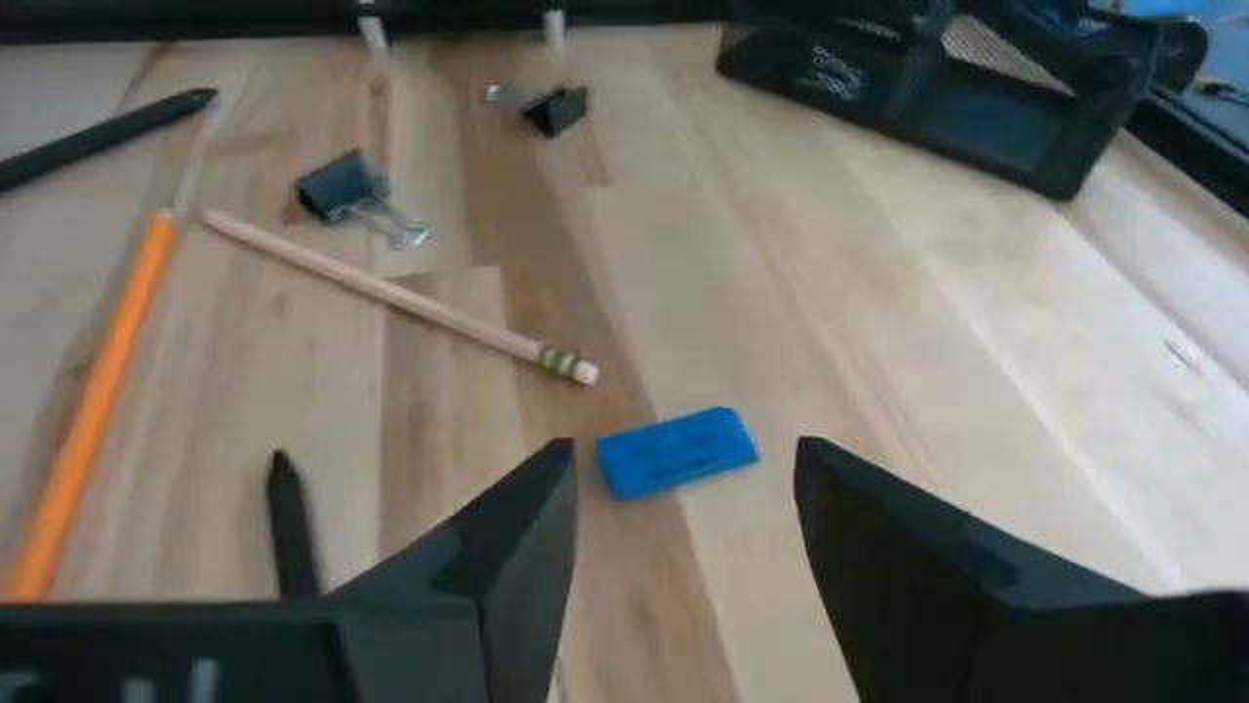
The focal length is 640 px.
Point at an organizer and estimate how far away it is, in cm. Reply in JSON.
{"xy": [1004, 84], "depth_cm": 36.5}
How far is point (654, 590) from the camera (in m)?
0.173
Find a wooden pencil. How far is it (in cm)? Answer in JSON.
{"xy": [553, 358], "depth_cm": 21.6}
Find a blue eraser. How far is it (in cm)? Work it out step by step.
Pixel: (660, 455)
Edge pixels: (605, 472), (746, 433)
Size in pixels = sqrt((746 - 605)**2 + (472 - 433)**2) = 146 px
Real size ~ 4.7 cm
Depth = focal length * real size / size in pixels = 640 * 4.7 / 146 = 20.6 cm
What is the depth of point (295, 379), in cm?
21.1
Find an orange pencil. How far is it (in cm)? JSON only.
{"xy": [75, 457], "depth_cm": 18.3}
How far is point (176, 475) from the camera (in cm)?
18.6
